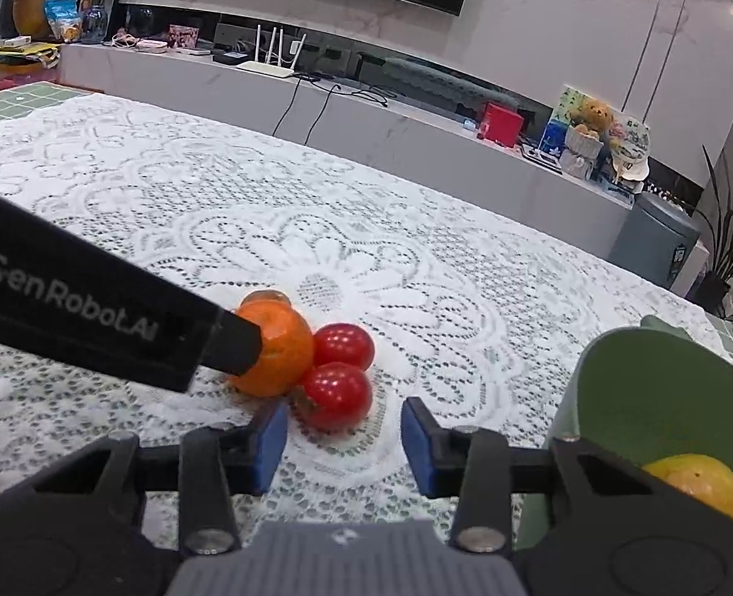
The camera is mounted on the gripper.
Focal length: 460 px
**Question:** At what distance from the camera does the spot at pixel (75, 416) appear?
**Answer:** The spot at pixel (75, 416) appears at a camera distance of 0.163 meters.

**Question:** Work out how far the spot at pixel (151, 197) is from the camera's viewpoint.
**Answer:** The z-distance from the camera to the spot at pixel (151, 197) is 0.331 meters.

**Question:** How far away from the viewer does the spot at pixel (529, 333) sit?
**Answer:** From the lens, the spot at pixel (529, 333) is about 0.320 meters away.

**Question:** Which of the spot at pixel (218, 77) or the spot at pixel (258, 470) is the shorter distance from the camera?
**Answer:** Comparing the spot at pixel (218, 77) with the spot at pixel (258, 470), the nearer to the camera is the spot at pixel (258, 470).

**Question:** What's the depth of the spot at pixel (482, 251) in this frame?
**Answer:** The spot at pixel (482, 251) is at a depth of 0.418 meters.

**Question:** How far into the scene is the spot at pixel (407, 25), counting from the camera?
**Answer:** Measured from the camera, the spot at pixel (407, 25) is 1.495 meters away.

